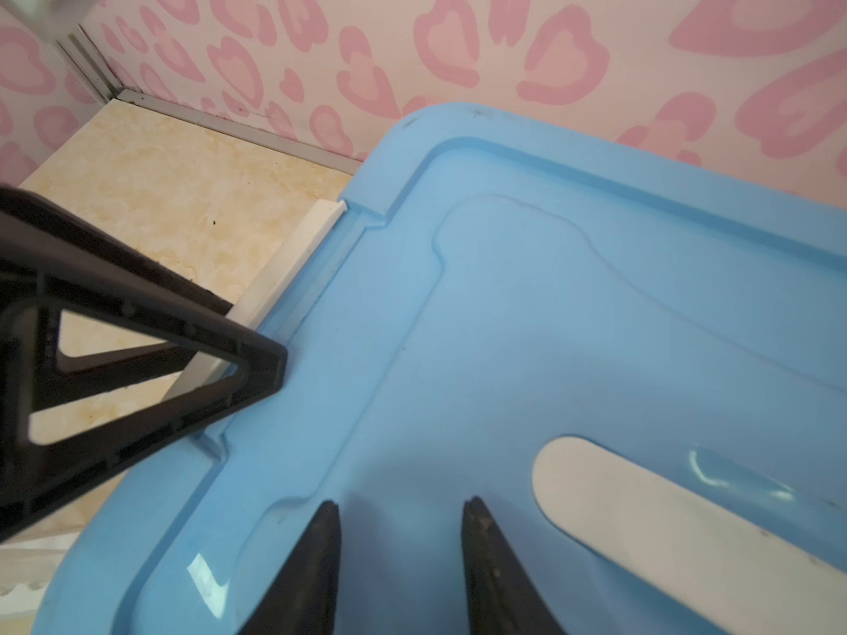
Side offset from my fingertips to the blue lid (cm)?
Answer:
right: 5.2 centimetres
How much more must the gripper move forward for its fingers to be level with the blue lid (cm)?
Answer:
5.3 centimetres
